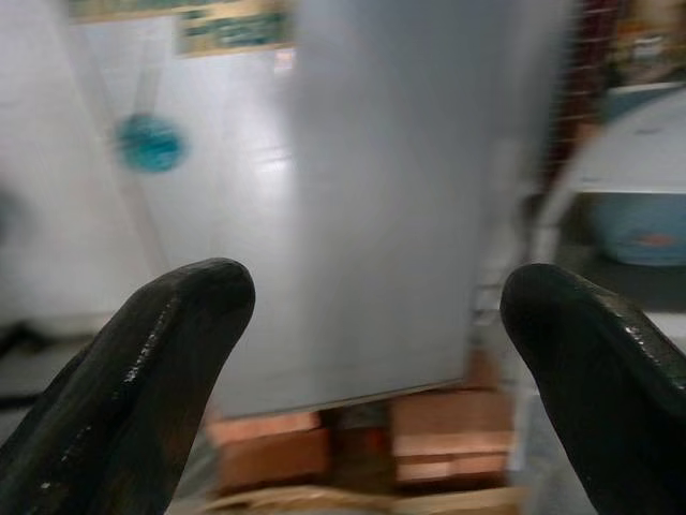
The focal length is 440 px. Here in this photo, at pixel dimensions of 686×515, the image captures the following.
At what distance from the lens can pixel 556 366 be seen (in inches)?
3.28

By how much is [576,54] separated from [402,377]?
2.393 ft

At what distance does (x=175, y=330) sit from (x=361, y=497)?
846 mm

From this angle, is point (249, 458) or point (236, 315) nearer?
point (236, 315)

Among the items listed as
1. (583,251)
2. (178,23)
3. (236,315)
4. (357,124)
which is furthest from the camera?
(583,251)

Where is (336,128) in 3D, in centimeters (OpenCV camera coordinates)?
(-1.1, -14.4, 49.3)

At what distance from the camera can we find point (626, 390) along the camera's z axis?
0.213ft

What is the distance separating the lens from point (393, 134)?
20.04 inches

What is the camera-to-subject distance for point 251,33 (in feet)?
1.39

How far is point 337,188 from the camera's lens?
534mm

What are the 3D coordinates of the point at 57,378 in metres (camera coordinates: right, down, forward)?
(-0.041, 0.017, 0.063)

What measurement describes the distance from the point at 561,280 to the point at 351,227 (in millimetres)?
487

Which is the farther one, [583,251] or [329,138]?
[583,251]

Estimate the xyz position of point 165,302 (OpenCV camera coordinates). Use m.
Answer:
(-0.029, 0.007, 0.070)

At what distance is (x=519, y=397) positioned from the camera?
80.5cm

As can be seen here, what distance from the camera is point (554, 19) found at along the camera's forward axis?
855 millimetres

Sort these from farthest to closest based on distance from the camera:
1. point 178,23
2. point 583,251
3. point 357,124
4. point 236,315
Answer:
point 583,251, point 357,124, point 178,23, point 236,315

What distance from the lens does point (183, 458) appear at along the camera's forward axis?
7.7 cm

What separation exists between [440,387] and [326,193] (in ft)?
1.50

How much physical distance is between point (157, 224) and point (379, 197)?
27.3 cm

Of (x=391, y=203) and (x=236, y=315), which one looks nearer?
(x=236, y=315)

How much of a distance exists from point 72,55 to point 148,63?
0.07 metres

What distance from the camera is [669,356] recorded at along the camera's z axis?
0.205 ft
